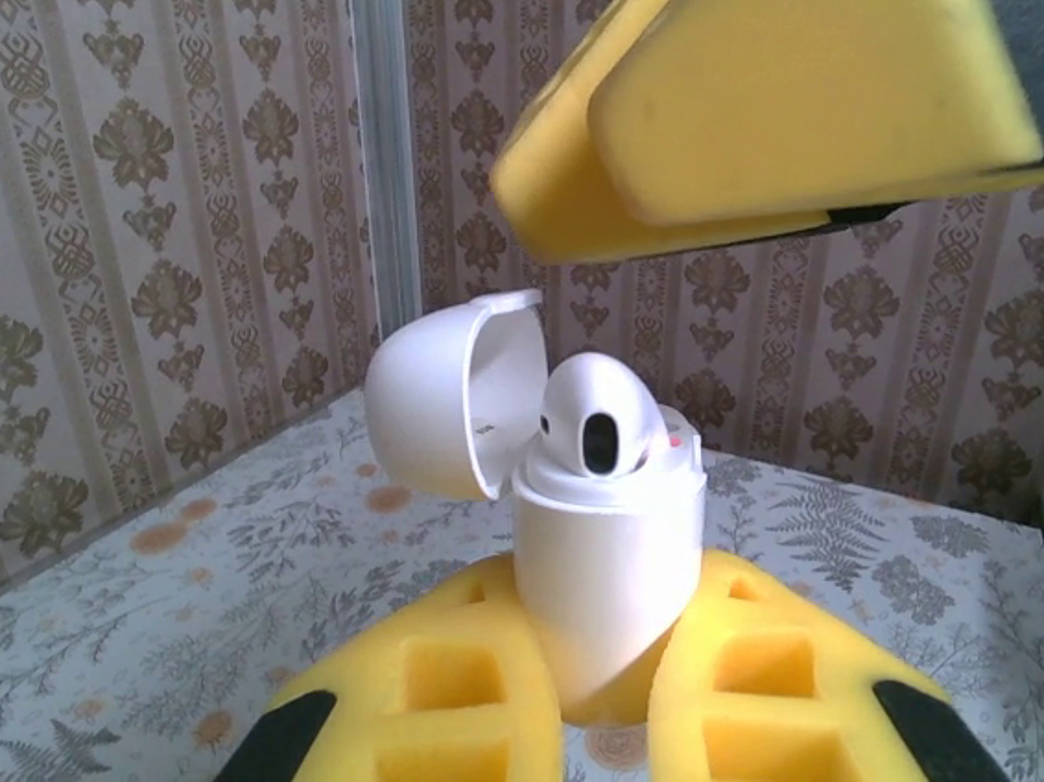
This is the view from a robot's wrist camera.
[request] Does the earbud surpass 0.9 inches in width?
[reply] No
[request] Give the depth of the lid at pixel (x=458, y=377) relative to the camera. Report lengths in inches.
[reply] 3
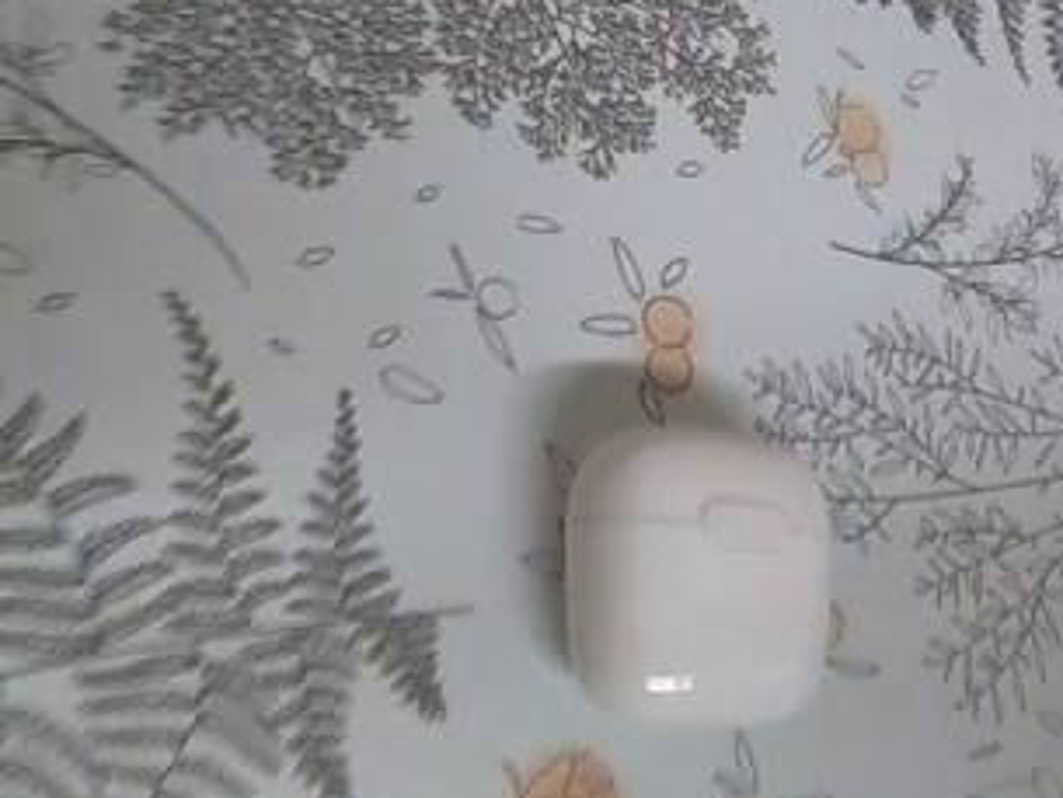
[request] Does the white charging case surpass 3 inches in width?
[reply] No
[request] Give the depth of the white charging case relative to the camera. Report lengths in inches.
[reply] 8
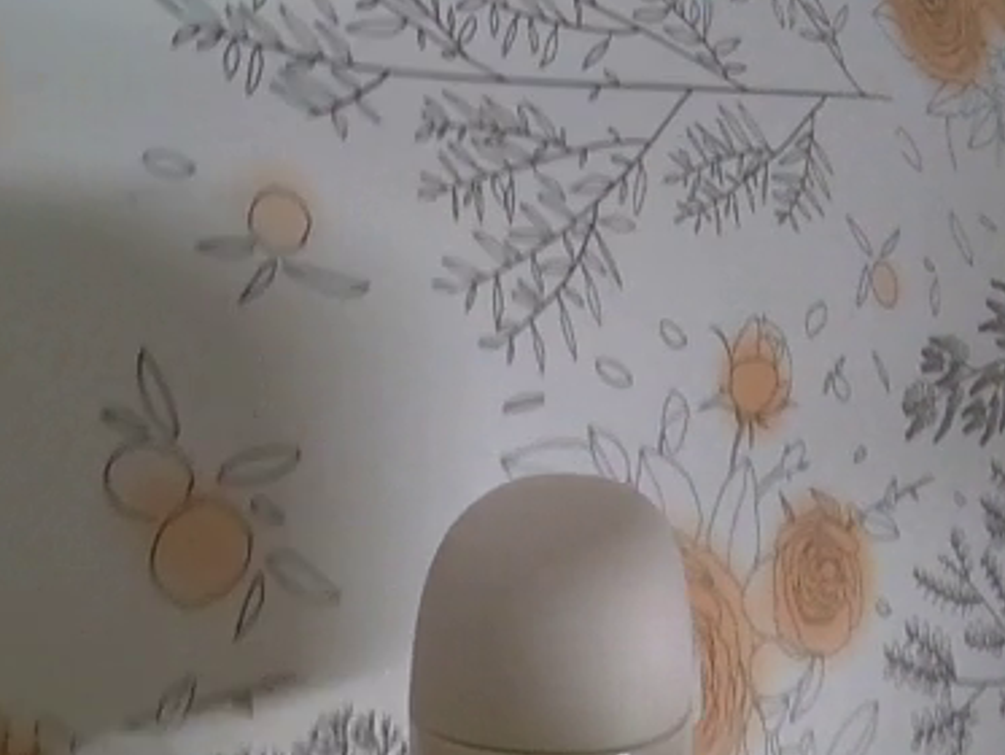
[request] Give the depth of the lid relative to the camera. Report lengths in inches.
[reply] 3
